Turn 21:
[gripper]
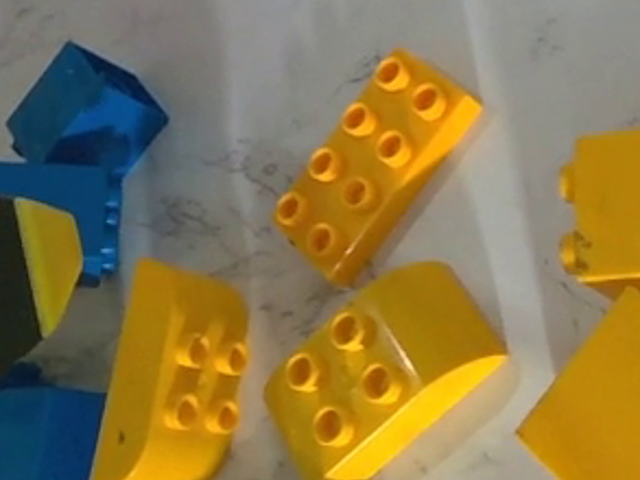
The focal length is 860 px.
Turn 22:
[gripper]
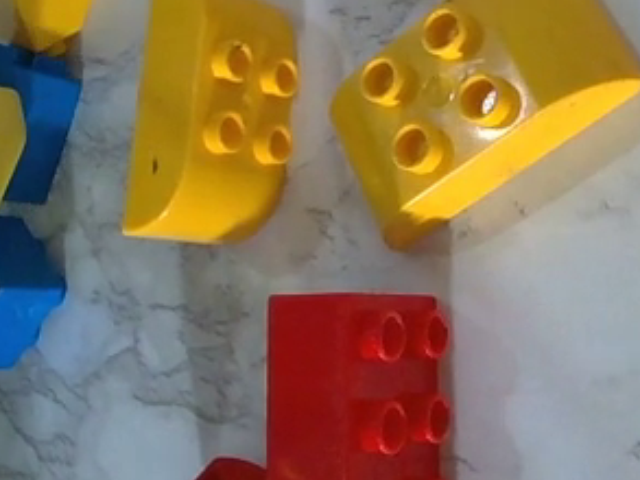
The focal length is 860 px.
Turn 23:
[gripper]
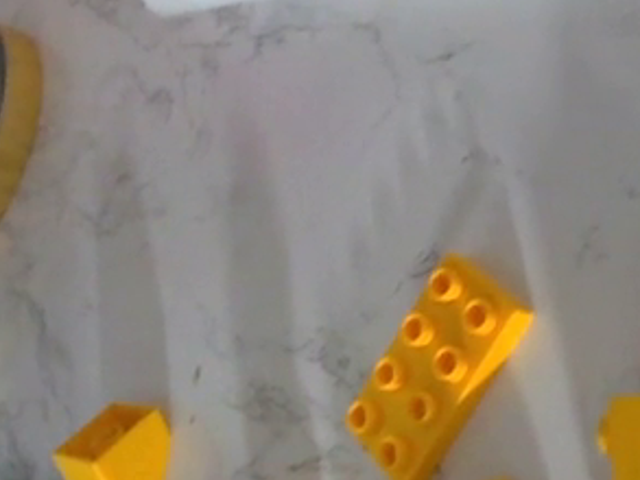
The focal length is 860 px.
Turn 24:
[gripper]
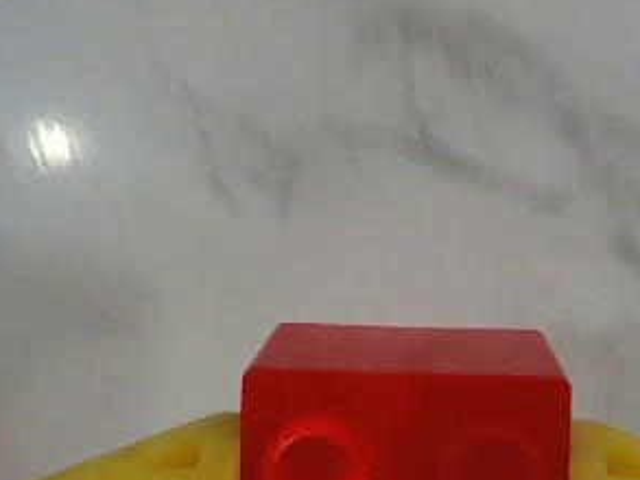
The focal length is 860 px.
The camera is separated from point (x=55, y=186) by 17.1 centimeters.
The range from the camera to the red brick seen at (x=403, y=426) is 8.1 centimeters.
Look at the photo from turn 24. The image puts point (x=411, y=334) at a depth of 9.9 centimeters.
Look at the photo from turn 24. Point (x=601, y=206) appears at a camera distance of 14.9 centimeters.
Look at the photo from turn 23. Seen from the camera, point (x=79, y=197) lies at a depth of 44.7 centimeters.
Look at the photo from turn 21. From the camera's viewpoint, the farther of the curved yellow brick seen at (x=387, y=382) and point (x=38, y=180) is point (x=38, y=180).
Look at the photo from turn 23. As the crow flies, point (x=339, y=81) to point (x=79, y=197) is 18.3 centimeters.
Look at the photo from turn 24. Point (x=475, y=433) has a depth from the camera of 8.0 centimeters.
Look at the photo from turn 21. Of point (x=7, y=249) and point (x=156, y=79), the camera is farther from point (x=156, y=79).
